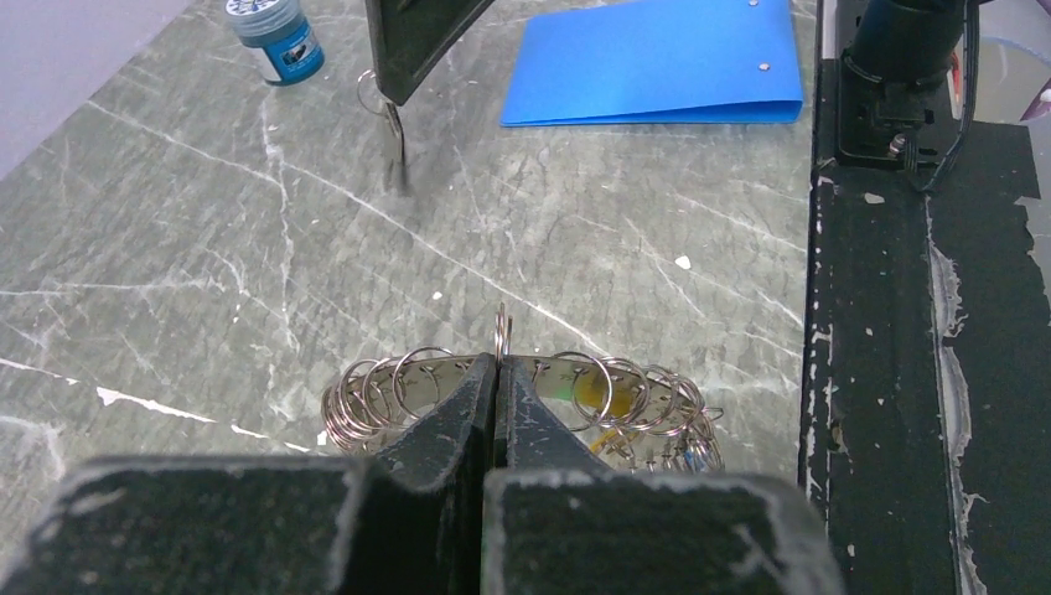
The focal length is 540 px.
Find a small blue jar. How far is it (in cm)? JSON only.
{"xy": [275, 37], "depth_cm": 48.5}
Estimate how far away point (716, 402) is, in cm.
28.8
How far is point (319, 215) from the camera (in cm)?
41.4
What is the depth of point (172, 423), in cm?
33.3
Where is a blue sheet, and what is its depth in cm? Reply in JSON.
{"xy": [647, 61], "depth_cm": 43.5}
